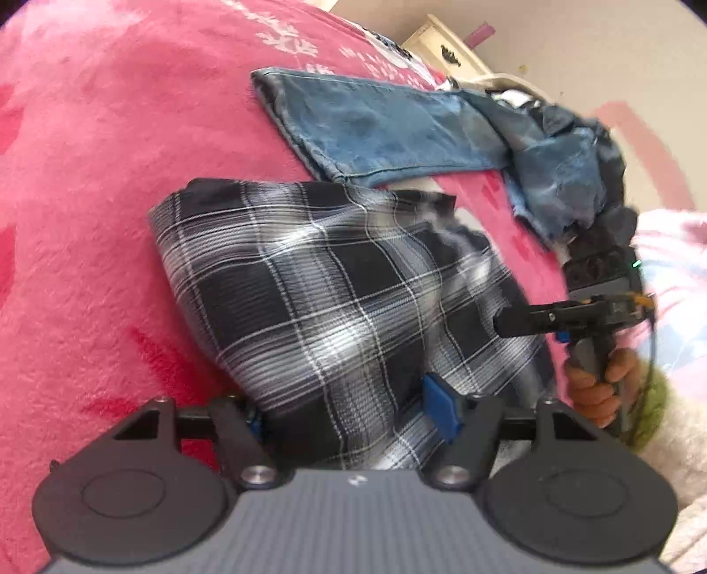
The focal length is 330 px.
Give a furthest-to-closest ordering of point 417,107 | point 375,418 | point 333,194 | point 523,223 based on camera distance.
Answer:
point 523,223 → point 417,107 → point 333,194 → point 375,418

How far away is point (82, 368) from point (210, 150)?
0.402ft

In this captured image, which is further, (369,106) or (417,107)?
(417,107)

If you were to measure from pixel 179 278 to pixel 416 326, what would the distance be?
10.1cm

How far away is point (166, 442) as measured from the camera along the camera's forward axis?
0.217 ft

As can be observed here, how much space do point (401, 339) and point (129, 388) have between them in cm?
11.1

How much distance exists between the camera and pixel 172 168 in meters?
0.13

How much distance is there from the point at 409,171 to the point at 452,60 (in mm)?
1234

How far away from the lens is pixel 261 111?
180 mm

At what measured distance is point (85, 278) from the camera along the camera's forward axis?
93mm

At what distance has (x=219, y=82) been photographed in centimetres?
16.6

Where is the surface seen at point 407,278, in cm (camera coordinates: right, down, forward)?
(2.5, -1.0, 15.5)

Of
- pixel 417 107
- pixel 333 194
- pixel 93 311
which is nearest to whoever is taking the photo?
pixel 93 311

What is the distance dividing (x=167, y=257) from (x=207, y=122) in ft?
0.34

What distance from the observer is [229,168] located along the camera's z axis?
153 millimetres

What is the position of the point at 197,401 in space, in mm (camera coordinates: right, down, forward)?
(-58, 38, 108)

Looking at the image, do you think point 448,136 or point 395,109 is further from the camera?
point 448,136

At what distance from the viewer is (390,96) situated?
0.30 meters

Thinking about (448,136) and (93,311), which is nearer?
(93,311)

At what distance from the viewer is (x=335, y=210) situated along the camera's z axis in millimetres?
158

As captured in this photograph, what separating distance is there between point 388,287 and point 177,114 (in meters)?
0.15

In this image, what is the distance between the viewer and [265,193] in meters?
0.14

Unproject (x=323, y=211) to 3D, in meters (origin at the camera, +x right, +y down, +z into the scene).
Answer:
(-0.015, -0.042, 0.153)
